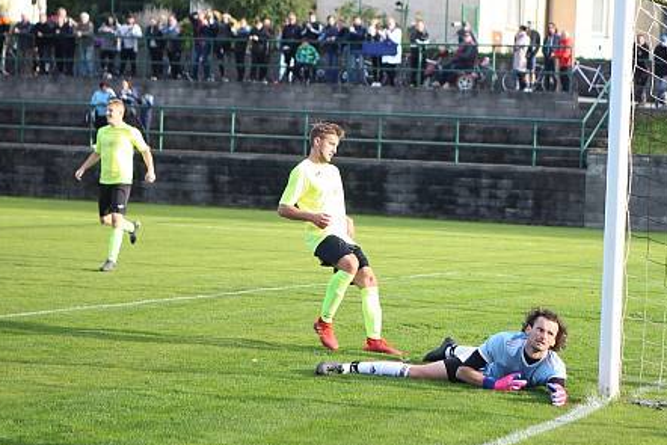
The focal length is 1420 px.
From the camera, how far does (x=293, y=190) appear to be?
1137 centimetres

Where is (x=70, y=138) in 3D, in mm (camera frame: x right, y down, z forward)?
(-6709, -2168, 36673)

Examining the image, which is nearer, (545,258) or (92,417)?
(92,417)

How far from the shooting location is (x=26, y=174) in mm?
34307

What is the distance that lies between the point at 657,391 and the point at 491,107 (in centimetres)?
2560

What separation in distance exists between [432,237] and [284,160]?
761 cm

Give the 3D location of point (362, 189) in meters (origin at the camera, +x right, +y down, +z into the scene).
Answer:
(0.66, -0.74, 31.64)

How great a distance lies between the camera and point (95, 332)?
12.2m

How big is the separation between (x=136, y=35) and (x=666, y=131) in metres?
14.8

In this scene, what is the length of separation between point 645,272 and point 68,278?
8023 millimetres

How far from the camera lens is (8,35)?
4097 centimetres

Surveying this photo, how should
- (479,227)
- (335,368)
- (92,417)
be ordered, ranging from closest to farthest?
(92,417) → (335,368) → (479,227)

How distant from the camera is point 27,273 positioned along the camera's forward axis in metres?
16.7

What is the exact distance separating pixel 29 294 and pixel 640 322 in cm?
619

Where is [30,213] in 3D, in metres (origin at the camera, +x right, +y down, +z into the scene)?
(-5.90, -0.19, 28.19)

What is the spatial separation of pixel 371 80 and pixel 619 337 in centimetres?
2808

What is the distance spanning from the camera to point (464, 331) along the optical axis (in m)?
12.6

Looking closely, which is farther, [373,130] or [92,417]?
[373,130]

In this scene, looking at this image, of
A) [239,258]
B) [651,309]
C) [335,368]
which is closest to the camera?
[335,368]

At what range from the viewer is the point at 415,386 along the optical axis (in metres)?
9.89

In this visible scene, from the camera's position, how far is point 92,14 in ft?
181

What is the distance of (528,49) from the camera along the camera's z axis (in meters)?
35.5

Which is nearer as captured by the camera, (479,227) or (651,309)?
(651,309)
